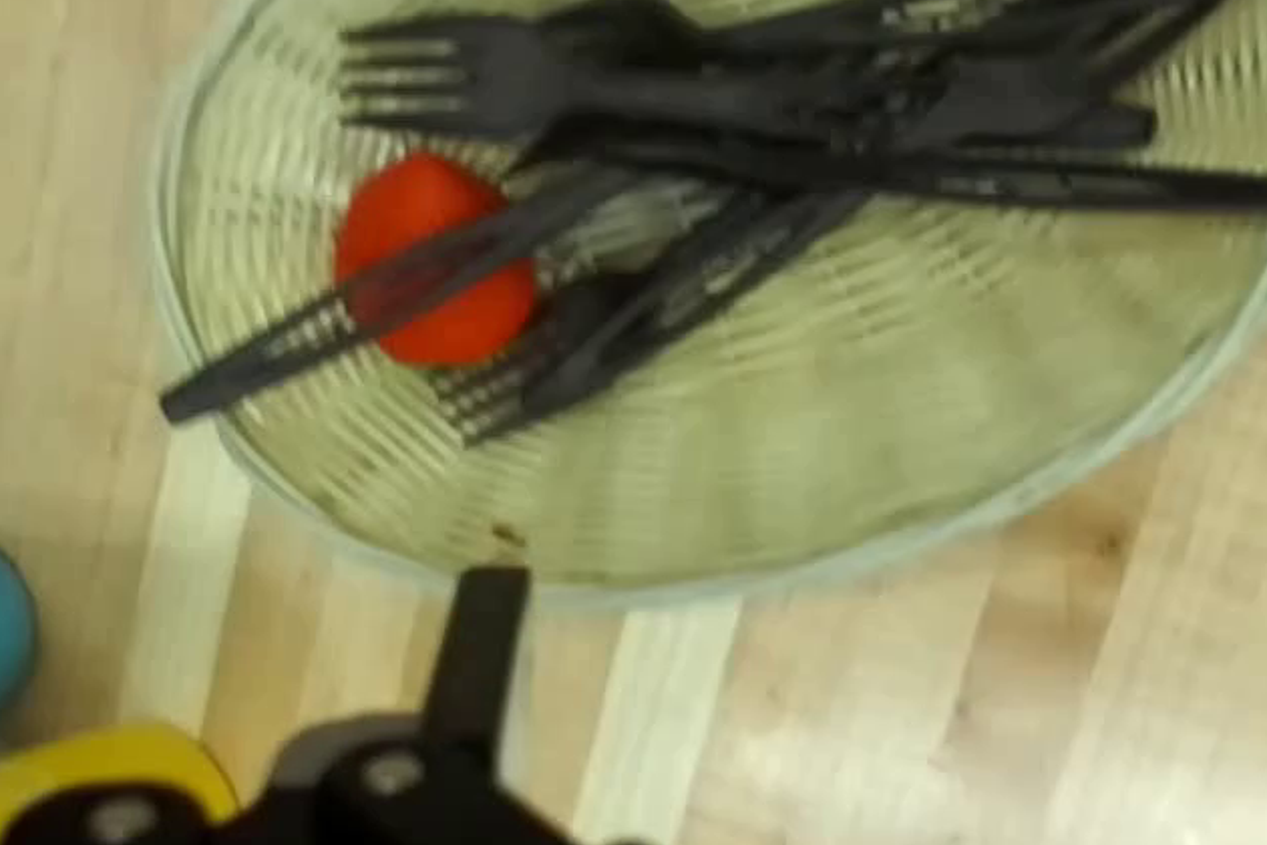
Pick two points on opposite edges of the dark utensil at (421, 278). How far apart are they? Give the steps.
Physical size: about 10.5 cm
Edges: (164, 408), (633, 173)
Apparent size = sqrt((633 - 164)^2 + (408 - 173)^2) = 525 px
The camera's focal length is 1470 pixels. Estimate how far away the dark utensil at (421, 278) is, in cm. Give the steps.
Distance = focal length * physical size / apparent size = 1470 * 10.5 / 525 = 29.4 cm
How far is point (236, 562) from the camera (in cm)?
38.9
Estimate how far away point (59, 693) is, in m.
0.416
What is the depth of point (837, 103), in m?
0.300
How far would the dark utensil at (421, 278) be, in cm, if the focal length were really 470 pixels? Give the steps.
Distance = focal length * physical size / apparent size = 470 * 10.5 / 525 = 9.4 cm
